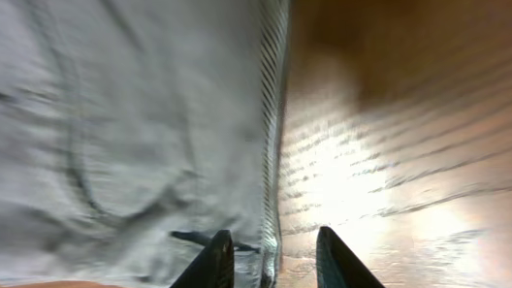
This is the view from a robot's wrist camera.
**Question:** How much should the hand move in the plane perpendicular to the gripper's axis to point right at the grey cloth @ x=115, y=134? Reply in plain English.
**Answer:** The gripper is lined up with the grey cloth once it moves 87 mm left and 2 mm up.

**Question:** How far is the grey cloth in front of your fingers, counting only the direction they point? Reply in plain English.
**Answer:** The along-axis distance from the fingertips to the grey cloth works out to 84 mm.

